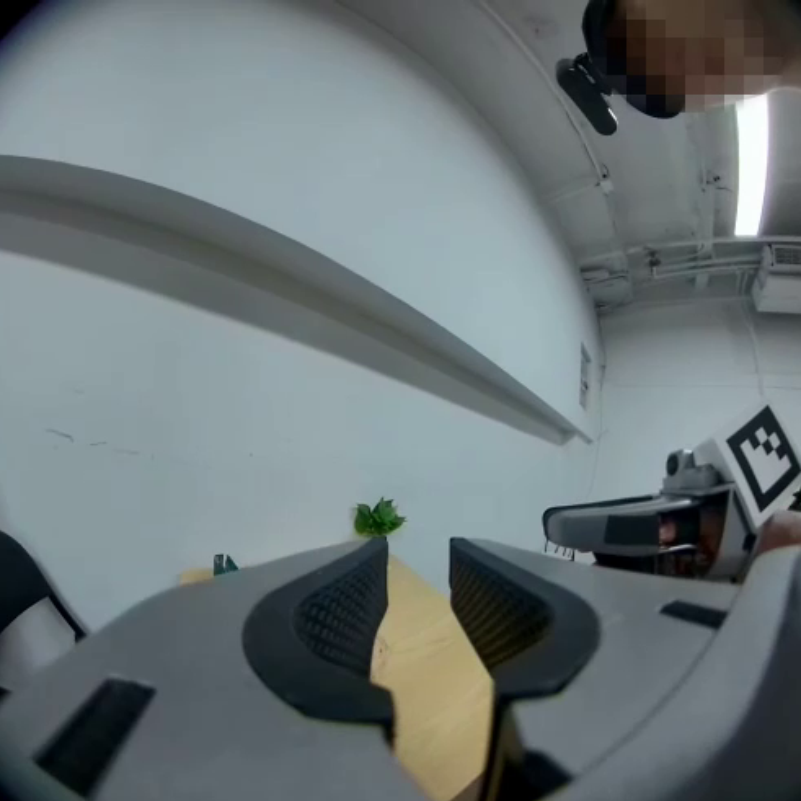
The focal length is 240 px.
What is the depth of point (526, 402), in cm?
139.8
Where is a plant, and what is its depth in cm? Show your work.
Position in the image: (379, 521)
Opposite edges: (354, 525), (397, 513)
Apparent size = √((397 - 354)² + (525 - 513)²) = 45 px
Physical size ≈ 14.5 cm
Depth = focal length · physical size / apparent size = 240 · 14.5 / 45 = 77.3 cm
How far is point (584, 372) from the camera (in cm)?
210.0
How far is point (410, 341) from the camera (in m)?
0.856
